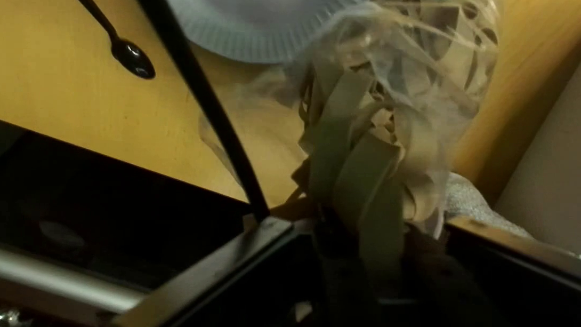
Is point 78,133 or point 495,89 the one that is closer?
point 495,89

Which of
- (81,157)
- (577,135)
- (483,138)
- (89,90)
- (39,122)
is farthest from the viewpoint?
(81,157)

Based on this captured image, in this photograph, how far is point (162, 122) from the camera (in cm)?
51.8

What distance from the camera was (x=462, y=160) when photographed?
47.2 cm

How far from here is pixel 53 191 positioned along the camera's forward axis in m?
1.150

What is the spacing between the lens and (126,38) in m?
0.438

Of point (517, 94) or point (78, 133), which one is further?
point (78, 133)

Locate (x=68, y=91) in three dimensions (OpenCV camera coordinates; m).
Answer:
(-0.291, -0.094, 0.507)

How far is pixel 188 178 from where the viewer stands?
586 millimetres

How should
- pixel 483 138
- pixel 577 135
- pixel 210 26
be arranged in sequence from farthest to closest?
pixel 483 138
pixel 210 26
pixel 577 135

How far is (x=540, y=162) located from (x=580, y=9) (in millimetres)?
144

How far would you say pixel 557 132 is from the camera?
15.04 inches

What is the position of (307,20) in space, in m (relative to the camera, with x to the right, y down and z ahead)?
(0.016, -0.137, 0.381)

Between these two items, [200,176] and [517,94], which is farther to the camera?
[200,176]

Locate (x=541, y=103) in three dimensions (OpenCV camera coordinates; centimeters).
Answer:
(25.4, -6.0, 40.6)

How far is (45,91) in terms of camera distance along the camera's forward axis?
0.514 meters

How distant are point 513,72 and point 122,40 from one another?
41.0cm

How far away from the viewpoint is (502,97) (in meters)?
0.409

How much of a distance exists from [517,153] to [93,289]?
0.562 meters

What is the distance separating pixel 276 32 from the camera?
1.293ft

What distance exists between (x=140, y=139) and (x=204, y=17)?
0.224m

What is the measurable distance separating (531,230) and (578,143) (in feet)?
0.321

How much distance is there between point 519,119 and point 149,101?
42.8 centimetres
